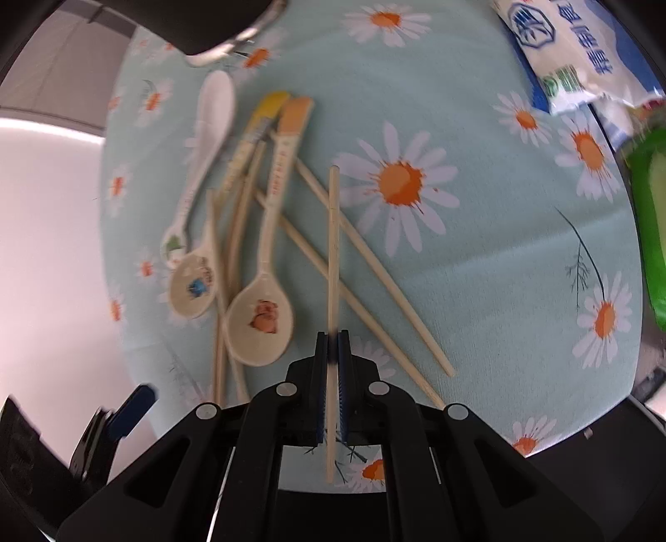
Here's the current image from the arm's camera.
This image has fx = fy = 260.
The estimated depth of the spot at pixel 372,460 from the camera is 13 centimeters.
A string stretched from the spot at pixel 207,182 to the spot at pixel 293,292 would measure 10 centimeters.
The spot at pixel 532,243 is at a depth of 10 centimeters.
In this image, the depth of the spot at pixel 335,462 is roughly 14 centimeters.
